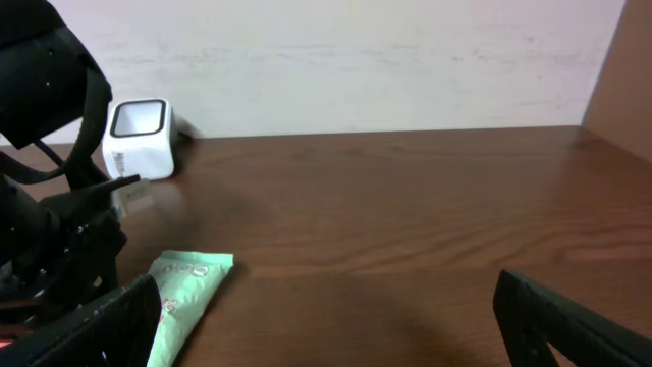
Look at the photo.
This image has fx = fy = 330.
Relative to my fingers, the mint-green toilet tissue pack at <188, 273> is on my left.
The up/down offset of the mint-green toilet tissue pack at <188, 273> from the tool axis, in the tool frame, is 0.118 metres down.
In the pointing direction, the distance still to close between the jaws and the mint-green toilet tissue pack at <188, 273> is 0.152 metres.
